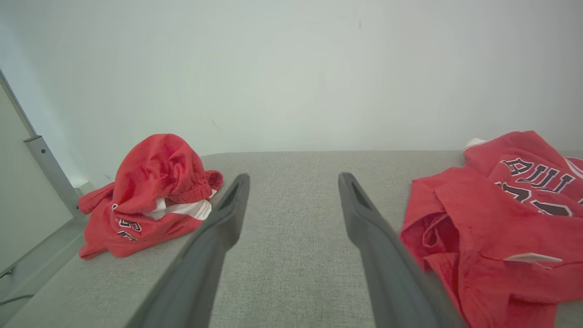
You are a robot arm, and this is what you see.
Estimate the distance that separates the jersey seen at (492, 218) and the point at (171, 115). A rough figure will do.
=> 761 mm
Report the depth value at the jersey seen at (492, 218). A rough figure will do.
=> 217 mm
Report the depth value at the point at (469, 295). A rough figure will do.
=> 176 mm
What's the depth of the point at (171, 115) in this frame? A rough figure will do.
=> 667 mm
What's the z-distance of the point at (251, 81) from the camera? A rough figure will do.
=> 594 mm
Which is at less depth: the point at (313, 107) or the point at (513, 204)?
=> The point at (513, 204)
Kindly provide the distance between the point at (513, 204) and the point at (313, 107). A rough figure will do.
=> 469 mm
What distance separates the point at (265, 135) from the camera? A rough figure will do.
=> 661 mm
